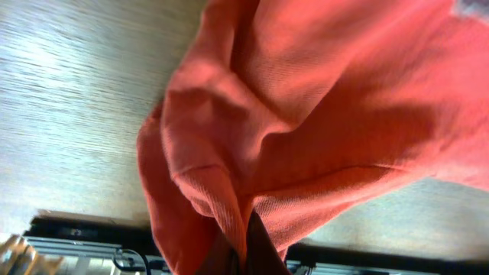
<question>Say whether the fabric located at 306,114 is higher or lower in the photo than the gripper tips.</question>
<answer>Higher</answer>
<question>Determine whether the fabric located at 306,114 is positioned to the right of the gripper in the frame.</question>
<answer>Yes</answer>
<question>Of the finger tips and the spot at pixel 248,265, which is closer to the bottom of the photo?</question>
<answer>The spot at pixel 248,265</answer>
